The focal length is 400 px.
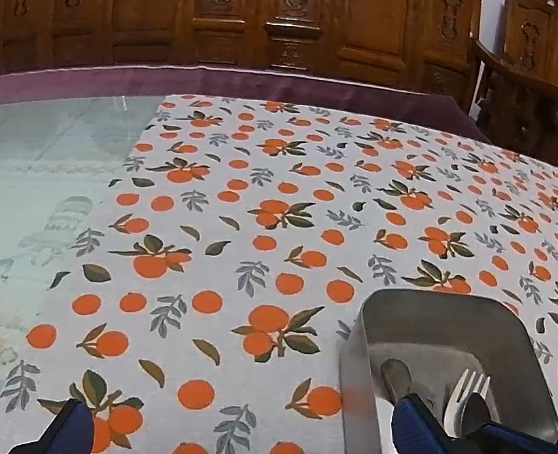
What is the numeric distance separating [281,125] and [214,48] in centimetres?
75.5

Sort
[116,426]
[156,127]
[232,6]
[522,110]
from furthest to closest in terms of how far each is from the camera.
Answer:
1. [232,6]
2. [522,110]
3. [156,127]
4. [116,426]

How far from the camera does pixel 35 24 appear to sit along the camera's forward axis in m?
1.07

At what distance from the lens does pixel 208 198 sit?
38.4cm

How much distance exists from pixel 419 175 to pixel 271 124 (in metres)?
0.21

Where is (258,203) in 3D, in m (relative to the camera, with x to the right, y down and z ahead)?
(-0.019, -0.023, 0.387)

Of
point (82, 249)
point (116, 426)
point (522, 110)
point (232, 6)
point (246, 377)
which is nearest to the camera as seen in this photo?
point (116, 426)

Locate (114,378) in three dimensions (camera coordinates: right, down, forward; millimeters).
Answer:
(-102, 92, 221)

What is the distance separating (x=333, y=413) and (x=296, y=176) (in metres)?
0.27

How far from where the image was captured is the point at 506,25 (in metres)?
1.09

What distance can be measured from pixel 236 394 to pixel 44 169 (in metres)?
0.35

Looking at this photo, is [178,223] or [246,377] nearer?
[246,377]

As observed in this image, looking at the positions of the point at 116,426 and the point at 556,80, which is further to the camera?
the point at 556,80

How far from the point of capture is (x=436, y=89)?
1.18 metres

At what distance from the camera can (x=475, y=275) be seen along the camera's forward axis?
0.35m

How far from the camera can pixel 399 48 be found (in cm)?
114.2

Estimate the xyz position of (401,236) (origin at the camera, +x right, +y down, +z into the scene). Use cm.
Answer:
(11.8, 0.6, 37.7)

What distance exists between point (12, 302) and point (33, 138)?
0.31 m

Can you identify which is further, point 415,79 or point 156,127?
point 415,79

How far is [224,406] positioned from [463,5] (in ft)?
4.48

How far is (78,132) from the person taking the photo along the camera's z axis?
19.14 inches

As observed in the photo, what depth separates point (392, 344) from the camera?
265 millimetres

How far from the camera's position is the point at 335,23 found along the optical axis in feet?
3.68
